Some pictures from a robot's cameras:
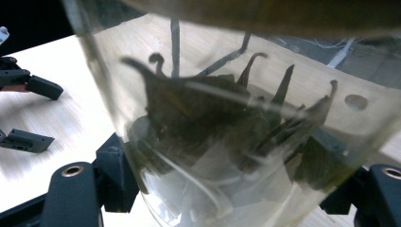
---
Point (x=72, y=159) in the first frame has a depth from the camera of 24.2 centimetres.
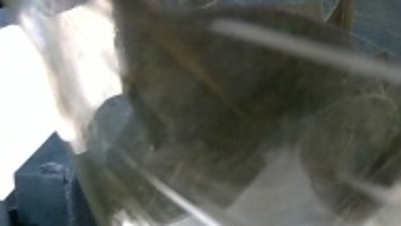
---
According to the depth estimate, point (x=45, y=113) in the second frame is 49.6 centimetres from the camera.
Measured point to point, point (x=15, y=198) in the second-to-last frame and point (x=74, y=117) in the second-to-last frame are 11.2 centimetres apart.
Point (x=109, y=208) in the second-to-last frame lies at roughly 7.1 centimetres from the camera.
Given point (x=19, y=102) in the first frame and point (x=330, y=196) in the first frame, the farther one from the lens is point (x=19, y=102) in the first frame.
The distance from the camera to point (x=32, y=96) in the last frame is 51.1 centimetres.
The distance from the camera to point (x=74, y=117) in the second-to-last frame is 28.6 centimetres.
